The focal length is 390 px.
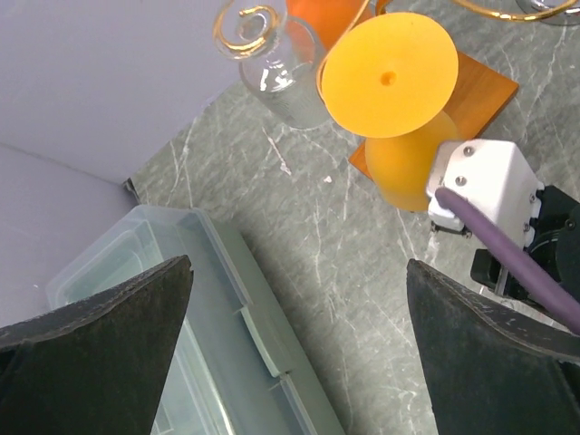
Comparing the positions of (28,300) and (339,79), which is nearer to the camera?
(339,79)

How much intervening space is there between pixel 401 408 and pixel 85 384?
49.9 cm

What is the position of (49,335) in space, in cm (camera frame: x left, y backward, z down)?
(4.6, -7.6, 2.2)

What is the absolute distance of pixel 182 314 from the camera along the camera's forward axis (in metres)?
0.142

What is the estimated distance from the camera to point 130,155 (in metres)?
0.759

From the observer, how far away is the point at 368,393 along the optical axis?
0.516 m

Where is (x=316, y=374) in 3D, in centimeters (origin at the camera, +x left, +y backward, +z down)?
(-3.9, -55.1, 22.3)

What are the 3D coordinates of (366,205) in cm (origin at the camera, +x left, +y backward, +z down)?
(-11.2, -56.5, -1.8)

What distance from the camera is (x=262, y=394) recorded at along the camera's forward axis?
0.428m

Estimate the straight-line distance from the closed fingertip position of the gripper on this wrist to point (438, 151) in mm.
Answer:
133

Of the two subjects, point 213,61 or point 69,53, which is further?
point 213,61

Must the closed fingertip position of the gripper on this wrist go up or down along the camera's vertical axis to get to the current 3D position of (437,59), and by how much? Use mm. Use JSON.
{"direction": "up", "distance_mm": 104}

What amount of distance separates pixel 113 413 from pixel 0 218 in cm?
57.1

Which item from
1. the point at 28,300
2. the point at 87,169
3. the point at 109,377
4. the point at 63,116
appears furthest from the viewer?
the point at 87,169

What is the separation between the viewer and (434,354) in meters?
0.110

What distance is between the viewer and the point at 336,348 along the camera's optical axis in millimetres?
546

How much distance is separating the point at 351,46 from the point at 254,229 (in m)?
0.441

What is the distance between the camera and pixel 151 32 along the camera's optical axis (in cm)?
58.3

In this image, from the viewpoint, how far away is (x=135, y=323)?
0.345 feet

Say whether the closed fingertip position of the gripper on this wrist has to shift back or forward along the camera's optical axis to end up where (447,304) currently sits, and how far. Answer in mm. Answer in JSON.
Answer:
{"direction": "back", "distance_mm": 50}

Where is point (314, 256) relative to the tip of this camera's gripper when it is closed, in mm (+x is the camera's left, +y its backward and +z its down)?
(-36, -437, 41)

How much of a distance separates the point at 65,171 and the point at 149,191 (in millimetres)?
142

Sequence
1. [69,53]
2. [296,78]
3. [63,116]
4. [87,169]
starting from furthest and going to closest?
[87,169] > [63,116] > [69,53] > [296,78]

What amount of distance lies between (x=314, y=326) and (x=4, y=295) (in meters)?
0.393

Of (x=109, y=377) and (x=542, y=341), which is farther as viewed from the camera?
(x=109, y=377)

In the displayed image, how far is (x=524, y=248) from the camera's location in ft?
0.750

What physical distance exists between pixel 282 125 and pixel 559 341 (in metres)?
0.614
